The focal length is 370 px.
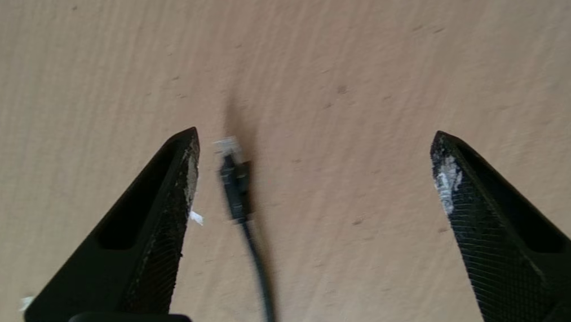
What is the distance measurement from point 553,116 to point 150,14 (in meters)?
0.20

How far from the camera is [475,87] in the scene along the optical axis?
160 millimetres

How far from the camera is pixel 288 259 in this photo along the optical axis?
0.19 meters

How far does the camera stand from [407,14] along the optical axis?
16.4cm

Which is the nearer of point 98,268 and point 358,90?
point 98,268

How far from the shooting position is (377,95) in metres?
0.17

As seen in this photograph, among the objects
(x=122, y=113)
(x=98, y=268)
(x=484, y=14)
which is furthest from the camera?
(x=122, y=113)

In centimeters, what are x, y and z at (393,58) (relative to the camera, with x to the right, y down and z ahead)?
(4.9, -4.7, 16.7)

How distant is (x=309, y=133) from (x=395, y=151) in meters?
0.04

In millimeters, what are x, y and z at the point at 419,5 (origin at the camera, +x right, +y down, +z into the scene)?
(60, -70, 163)

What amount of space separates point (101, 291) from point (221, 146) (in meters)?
0.13

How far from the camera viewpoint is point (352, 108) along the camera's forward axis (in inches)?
6.81

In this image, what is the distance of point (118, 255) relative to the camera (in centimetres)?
6.9

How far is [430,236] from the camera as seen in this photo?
0.17 meters

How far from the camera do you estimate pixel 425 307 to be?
0.17 m

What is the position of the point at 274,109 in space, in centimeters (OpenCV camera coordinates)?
(-0.6, -2.6, 18.2)

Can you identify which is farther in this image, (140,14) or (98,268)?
(140,14)

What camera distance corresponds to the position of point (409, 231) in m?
0.17

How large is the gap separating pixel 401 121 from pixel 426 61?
0.03m

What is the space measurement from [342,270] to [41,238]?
0.605 feet

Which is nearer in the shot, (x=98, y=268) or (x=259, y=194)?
(x=98, y=268)

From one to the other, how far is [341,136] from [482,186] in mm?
90

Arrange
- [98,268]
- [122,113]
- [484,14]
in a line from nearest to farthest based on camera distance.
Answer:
1. [98,268]
2. [484,14]
3. [122,113]
